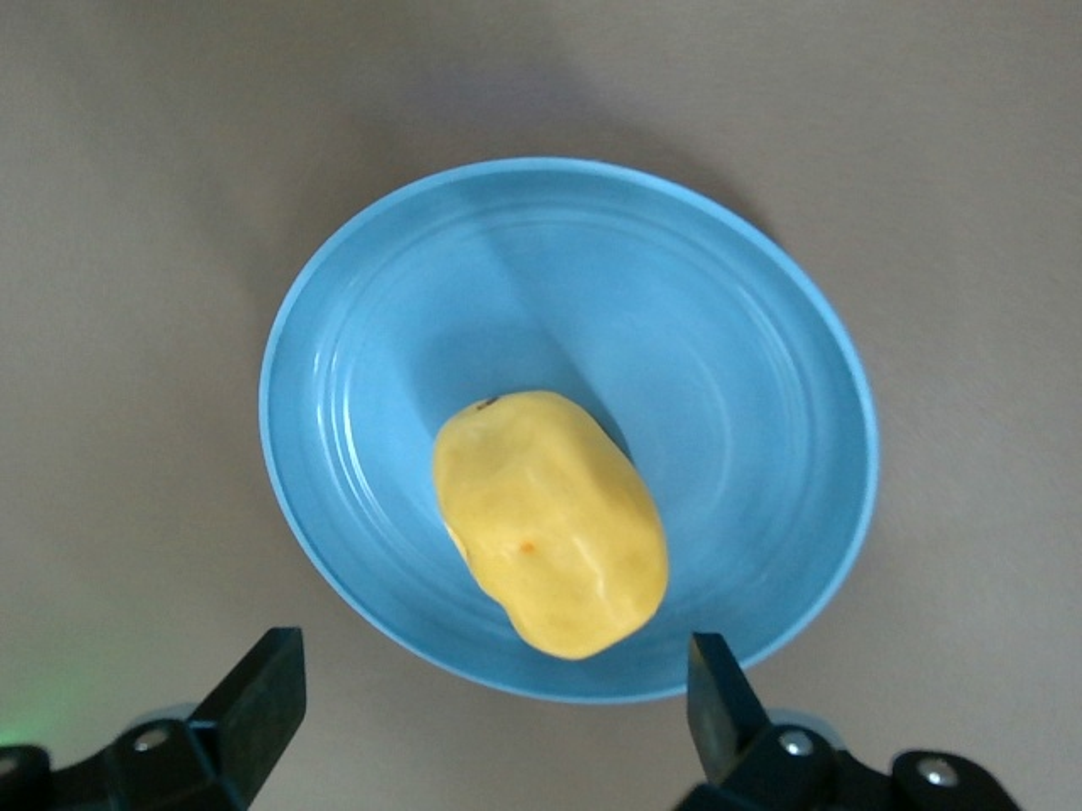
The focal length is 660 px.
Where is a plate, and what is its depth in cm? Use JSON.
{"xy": [595, 283], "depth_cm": 19.6}
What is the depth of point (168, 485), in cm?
26.8
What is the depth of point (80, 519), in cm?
28.5
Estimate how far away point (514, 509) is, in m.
0.181
